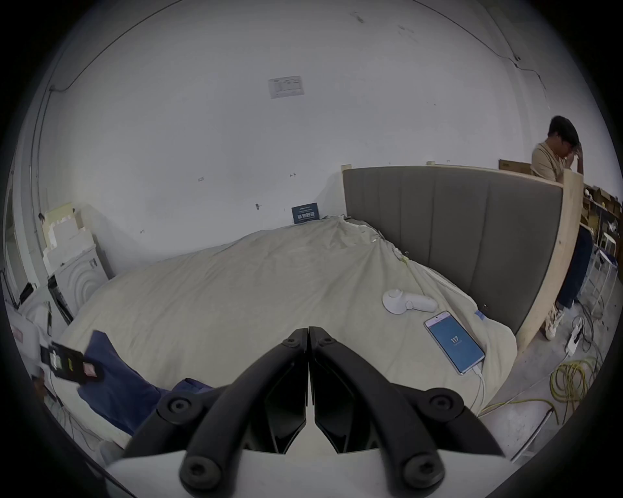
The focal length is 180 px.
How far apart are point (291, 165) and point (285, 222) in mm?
386

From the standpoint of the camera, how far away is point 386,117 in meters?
1.07

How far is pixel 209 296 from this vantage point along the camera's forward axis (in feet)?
1.86

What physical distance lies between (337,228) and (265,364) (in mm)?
874

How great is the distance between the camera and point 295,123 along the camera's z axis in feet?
3.29

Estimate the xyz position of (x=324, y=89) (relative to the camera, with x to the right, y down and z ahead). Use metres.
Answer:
(0.087, -1.079, 0.932)

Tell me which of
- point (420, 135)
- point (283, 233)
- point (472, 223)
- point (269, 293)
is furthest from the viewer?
point (420, 135)

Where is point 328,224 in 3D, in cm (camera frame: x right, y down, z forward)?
(9.3, -13.7, 101.2)

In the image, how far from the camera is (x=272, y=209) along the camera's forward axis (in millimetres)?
1185

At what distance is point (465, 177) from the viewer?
0.28 metres

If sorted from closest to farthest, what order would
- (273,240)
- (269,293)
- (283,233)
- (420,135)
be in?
(269,293), (273,240), (283,233), (420,135)

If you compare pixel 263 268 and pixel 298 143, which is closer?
pixel 263 268

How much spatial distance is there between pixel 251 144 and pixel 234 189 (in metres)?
0.31

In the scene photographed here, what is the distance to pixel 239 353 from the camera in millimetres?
354

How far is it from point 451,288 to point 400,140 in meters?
1.29

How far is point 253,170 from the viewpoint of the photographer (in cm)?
106.9

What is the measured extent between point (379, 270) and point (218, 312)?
1.621 ft

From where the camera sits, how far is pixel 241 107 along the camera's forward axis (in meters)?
0.89

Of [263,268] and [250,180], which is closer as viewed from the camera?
[263,268]

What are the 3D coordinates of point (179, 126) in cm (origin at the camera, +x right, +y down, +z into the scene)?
(-88.3, -81.8, 83.6)

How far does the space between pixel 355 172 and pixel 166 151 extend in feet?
4.07

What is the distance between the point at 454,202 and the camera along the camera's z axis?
0.33 meters

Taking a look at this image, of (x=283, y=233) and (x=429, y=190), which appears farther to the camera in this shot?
(x=283, y=233)
